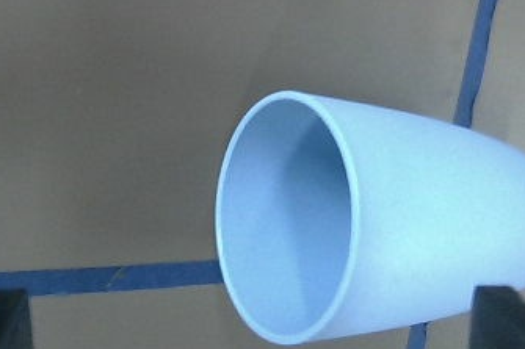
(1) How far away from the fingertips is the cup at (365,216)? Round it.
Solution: 6 centimetres
